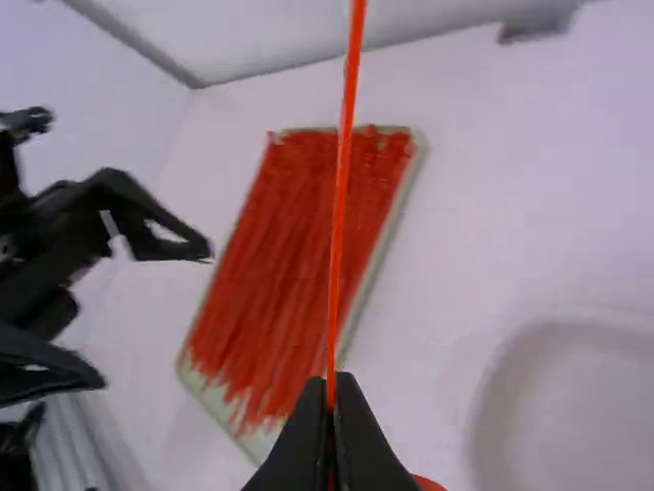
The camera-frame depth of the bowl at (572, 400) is 25 cm.
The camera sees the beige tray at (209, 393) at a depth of 49 cm.
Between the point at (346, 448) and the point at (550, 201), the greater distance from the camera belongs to the point at (550, 201).
